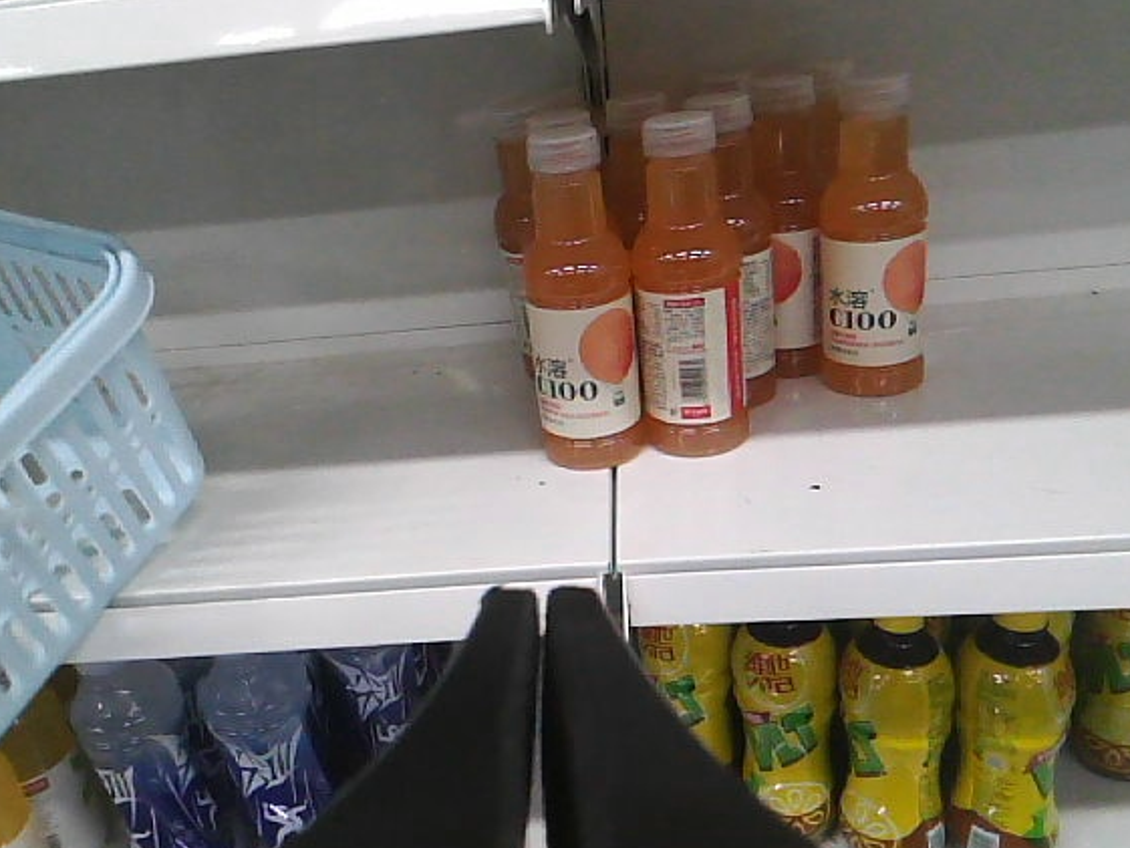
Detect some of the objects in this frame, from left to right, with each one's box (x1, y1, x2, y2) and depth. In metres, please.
orange juice bottle: [526, 123, 645, 469]; 0.557 m
orange juice bottle: [604, 91, 667, 250]; 0.627 m
orange juice bottle: [632, 111, 749, 455]; 0.551 m
yellow beverage bottle: [637, 624, 735, 765]; 0.668 m
orange juice bottle: [685, 91, 775, 409]; 0.595 m
yellow beverage bottle: [731, 622, 836, 838]; 0.625 m
orange juice bottle: [751, 75, 820, 379]; 0.628 m
orange juice bottle: [812, 58, 854, 189]; 0.631 m
orange juice bottle: [820, 75, 929, 397]; 0.596 m

